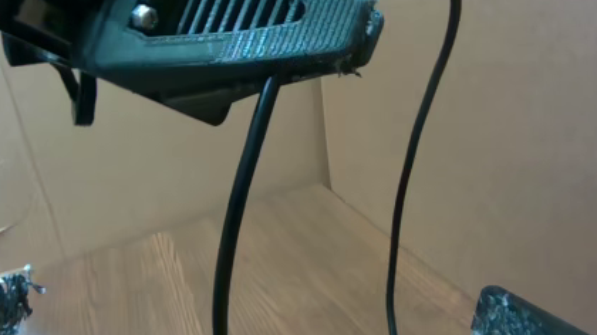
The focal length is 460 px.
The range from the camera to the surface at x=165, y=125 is 97.5 centimetres.
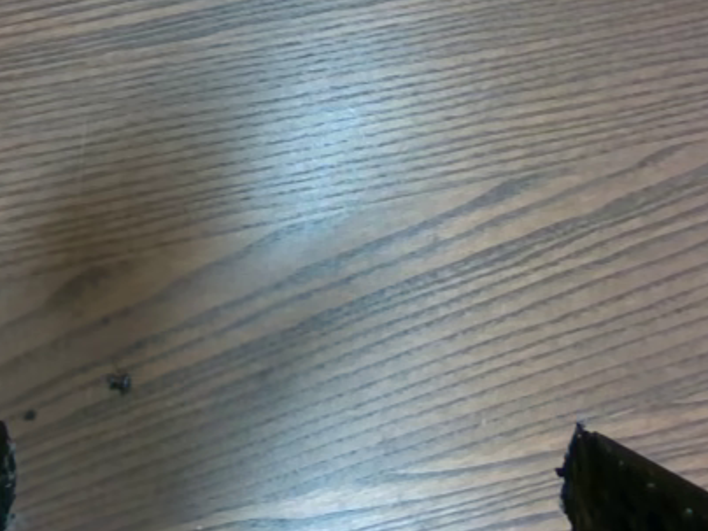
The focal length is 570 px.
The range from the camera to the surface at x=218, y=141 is 22.9 centimetres.
